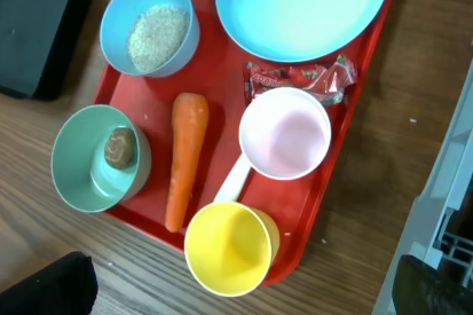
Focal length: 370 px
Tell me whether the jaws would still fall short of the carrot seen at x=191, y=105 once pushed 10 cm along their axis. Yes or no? Yes
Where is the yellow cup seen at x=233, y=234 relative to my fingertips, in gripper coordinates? 0.9 cm left, 17.4 cm down, 22.7 cm forward
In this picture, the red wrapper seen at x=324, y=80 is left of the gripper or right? Right
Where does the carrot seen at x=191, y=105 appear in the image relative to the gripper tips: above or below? Above
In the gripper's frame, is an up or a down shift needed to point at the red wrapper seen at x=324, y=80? Down
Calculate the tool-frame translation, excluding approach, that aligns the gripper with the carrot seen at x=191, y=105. 5.2 cm left, 6.1 cm down
